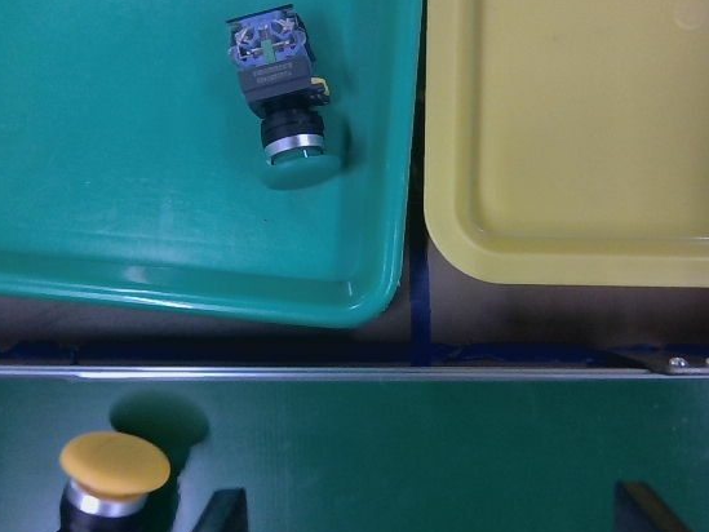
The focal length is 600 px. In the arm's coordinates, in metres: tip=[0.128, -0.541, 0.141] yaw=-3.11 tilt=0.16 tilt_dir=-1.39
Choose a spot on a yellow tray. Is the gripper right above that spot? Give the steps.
Yellow tray: pixel (610, 110)
Where the gripper would land: (418, 436)
Error right in the picture ~ 0.100 m
Error up in the picture ~ 0.147 m
Picture right, in the arm's axes = (cos(yaw), sin(yaw)) = (cos(-3.11), sin(-3.11)) = (-1.000, -0.032)
Picture up, in the arm's axes = (-sin(yaw), cos(yaw)) = (0.032, -1.000)
Move = error right * picture right + error up * picture up = 0.100 * (-1.000, -0.032) + 0.147 * (0.032, -1.000) = (-0.095, -0.150) m
Goal = tip + move = (0.128, -0.541) + (-0.095, -0.150) = (0.033, -0.691) m
Distance to move = sqrt((-0.095)**2 + (-0.150)**2) = 0.178 m
Lined up (within 0.02 m)? 0.178 >= 0.02, so no
